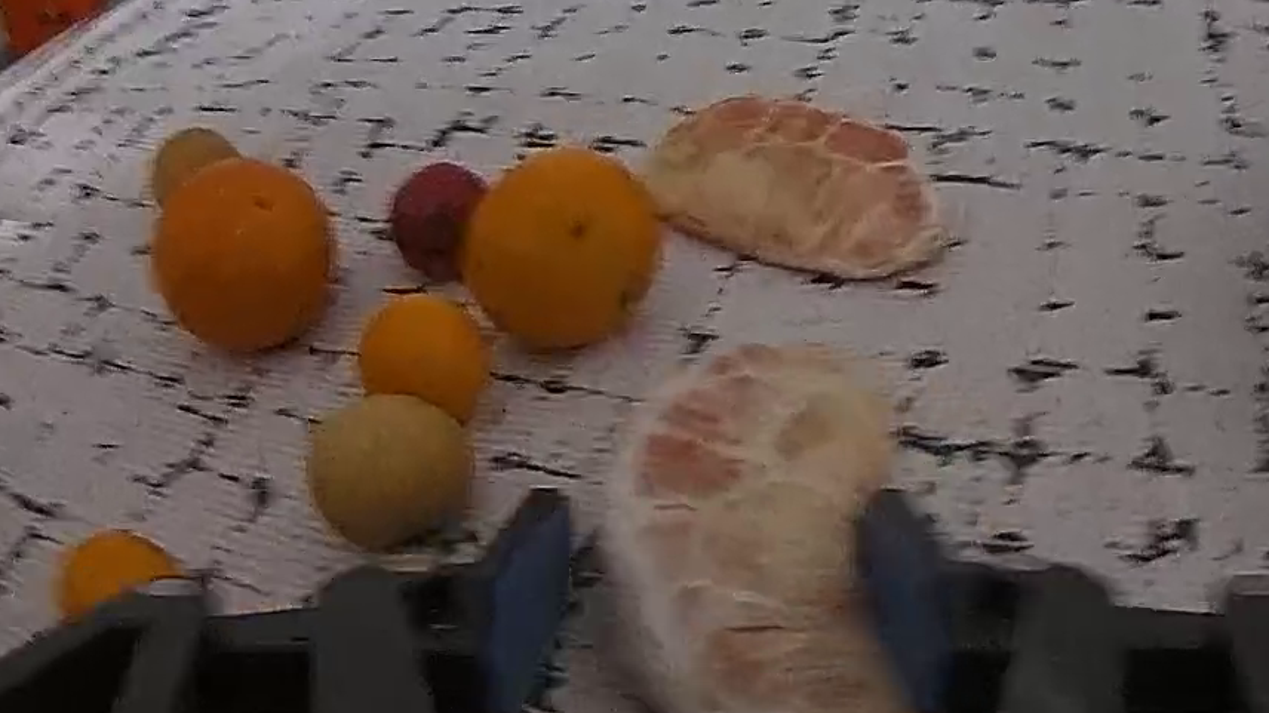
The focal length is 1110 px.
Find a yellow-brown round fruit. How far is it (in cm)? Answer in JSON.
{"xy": [387, 461], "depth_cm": 17.0}
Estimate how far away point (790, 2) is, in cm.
33.6
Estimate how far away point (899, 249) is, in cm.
22.3
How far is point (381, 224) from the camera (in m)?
0.263
